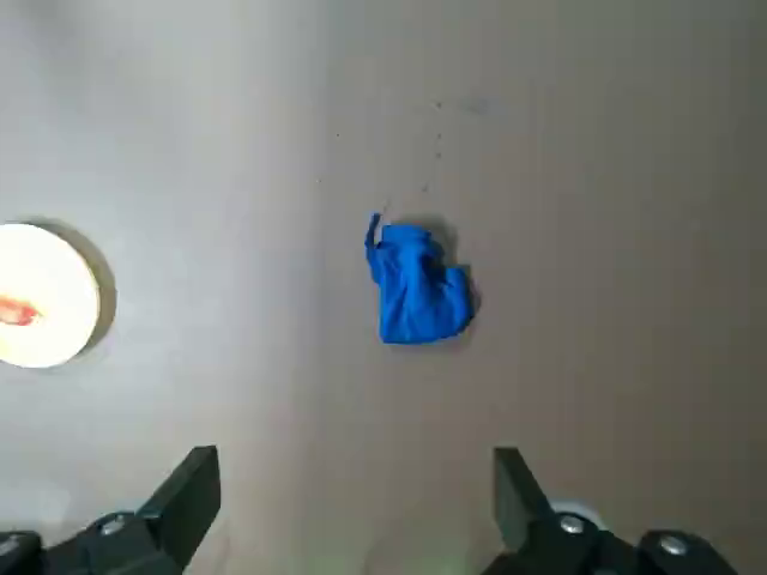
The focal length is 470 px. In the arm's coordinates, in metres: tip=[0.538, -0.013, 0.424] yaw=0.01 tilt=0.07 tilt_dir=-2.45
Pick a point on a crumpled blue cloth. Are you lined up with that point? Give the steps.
Crumpled blue cloth: pixel (417, 285)
Where the gripper would land: (396, 282)
Offset right in the image ≈ 0.025 m
Offset up in the image ≈ -0.001 m
Image right, in the arm's axes = (cos(yaw), sin(yaw)) = (cos(0.01), sin(0.01)) = (1.000, 0.010)
Image up, in the arm's axes = (-sin(yaw), cos(yaw)) = (-0.010, 1.000)
Move = offset right · image right + offset up · image up = 0.025 · (1.000, 0.010) + (-0.001) · (-0.010, 1.000) = (0.025, -0.001) m
Target = tip + move = (0.538, -0.013) + (0.025, -0.001) = (0.563, -0.014) m
Distance to move = √(0.025² + (-0.001)²) = 0.025 m
Lined up (within 0.02 m)? 0.025 ≥ 0.02, so no
